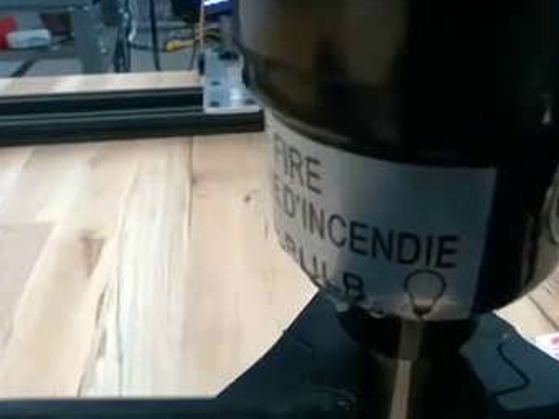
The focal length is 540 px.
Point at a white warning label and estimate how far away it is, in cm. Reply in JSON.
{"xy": [380, 220], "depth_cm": 6.0}
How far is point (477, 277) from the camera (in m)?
0.062
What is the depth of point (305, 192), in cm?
6.4
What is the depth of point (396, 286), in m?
0.063
